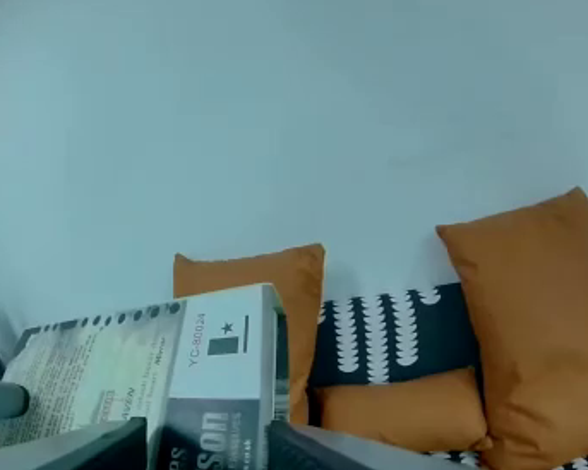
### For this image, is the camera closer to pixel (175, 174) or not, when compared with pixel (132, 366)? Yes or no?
No.

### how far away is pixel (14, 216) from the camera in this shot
741 mm.

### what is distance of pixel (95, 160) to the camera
653 mm.

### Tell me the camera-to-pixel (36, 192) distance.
701 mm.

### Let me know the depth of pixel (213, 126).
609 mm.

